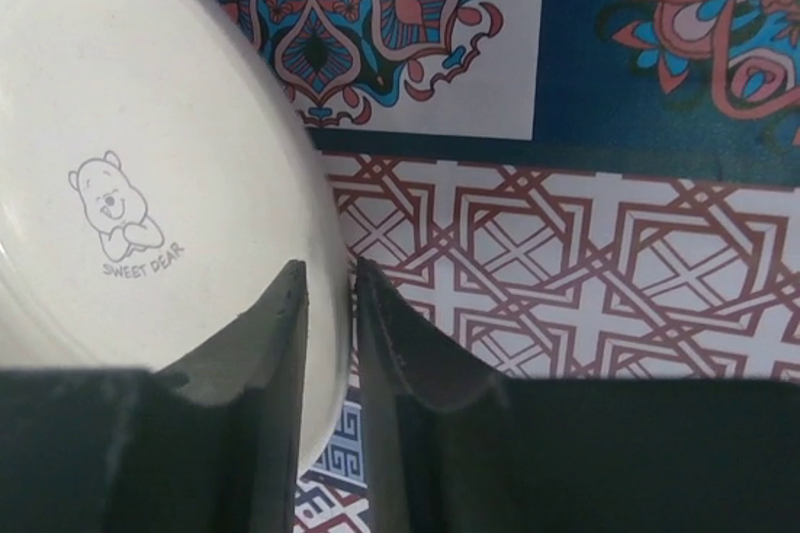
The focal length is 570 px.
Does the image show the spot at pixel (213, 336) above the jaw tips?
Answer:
No.
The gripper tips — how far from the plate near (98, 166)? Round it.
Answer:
0.09m.
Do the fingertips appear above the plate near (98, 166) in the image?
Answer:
No.
